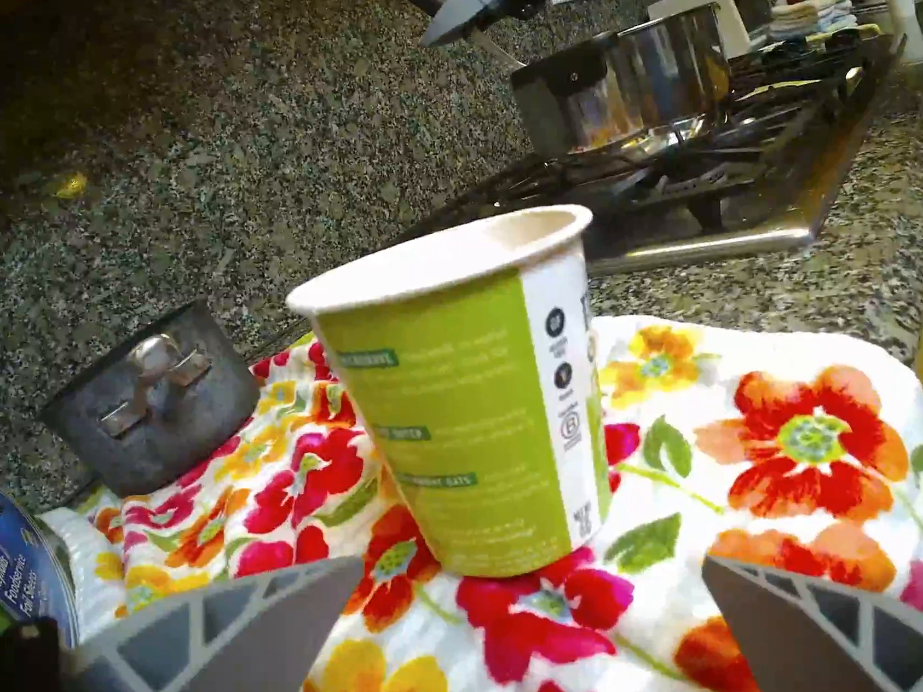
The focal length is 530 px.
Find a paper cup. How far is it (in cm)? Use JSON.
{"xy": [456, 333], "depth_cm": 11.8}
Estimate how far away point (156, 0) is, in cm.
46.2
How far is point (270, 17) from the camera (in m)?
0.561
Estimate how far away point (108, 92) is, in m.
0.450
